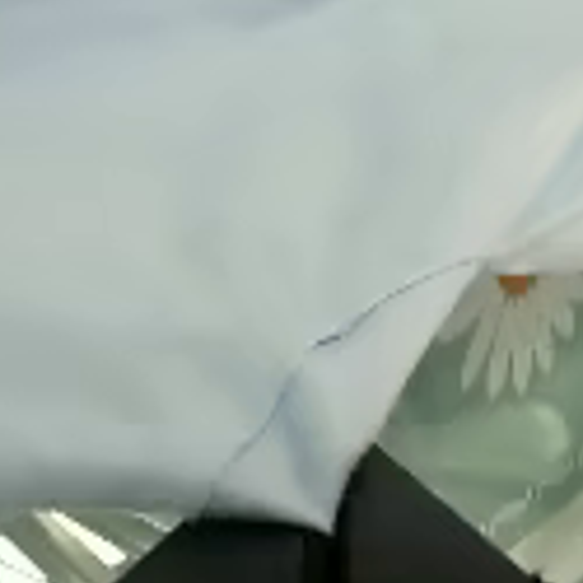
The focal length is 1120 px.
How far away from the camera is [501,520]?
0.49 meters

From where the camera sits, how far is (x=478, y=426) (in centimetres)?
46.2

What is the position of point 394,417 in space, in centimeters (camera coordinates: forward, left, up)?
(42.0, -3.9, -4.7)

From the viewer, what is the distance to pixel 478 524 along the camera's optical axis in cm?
47.6

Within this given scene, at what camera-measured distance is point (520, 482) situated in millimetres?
494

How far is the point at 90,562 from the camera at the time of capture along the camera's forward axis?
13.10 inches

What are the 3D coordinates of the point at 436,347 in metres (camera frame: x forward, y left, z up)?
(0.434, -0.056, -0.022)

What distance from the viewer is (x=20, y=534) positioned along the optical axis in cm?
31.3

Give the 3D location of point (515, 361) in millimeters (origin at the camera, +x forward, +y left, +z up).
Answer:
(473, -95, -30)

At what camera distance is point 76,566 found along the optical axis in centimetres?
32.9

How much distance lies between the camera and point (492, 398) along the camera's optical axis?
0.47m

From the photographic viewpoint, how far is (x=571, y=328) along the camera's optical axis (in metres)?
0.50
